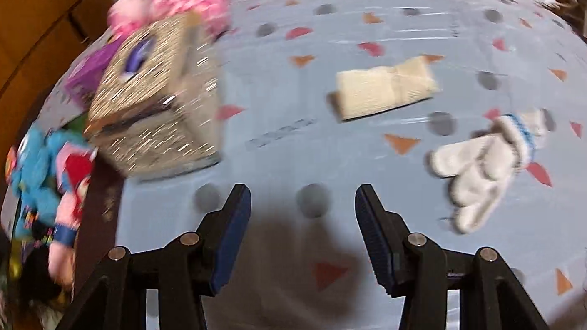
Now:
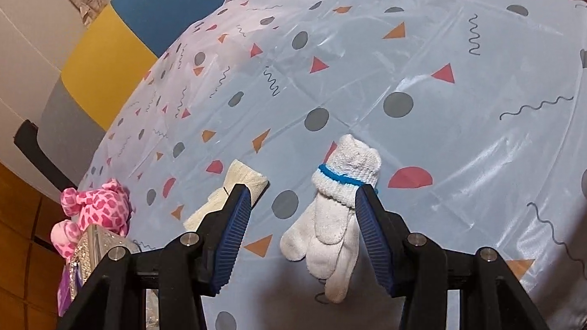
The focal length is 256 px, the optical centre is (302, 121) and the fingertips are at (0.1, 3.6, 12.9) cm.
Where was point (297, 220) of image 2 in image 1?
[461, 142]
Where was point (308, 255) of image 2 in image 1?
[461, 176]
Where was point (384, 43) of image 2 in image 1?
[548, 73]
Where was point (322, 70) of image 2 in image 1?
[501, 50]
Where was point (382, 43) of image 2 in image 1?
[547, 71]
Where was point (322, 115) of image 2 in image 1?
[492, 81]
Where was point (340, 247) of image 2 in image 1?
[493, 186]
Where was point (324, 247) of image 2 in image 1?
[480, 178]
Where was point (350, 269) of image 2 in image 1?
[488, 210]
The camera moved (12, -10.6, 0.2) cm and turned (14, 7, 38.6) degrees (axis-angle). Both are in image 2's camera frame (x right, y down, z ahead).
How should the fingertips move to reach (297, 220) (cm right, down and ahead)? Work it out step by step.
Same point in image 1: (461, 142)
Lens distortion: too large to triangulate
Depth by eye ~ 20.9 cm
Right of the camera ~ -0.4 cm
Down from the camera ~ 8.5 cm
Offset = (right, down, depth) - fingertips = (-0.4, 8.5, 20.9) - (0.1, 3.6, 12.9) = (-0.5, 4.9, 8.0) cm
Between the fingers? no
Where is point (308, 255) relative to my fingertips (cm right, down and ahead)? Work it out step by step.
Same point in image 1: (461, 176)
Lens distortion: too large to triangulate
Depth by eye ~ 18.5 cm
Right of the camera ~ 0.5 cm
Down from the camera ~ 10.8 cm
Offset = (right, down, depth) - fingertips = (0.5, 10.8, 18.5) - (0.1, 3.6, 12.9) = (0.4, 7.2, 5.6) cm
Between the fingers? no
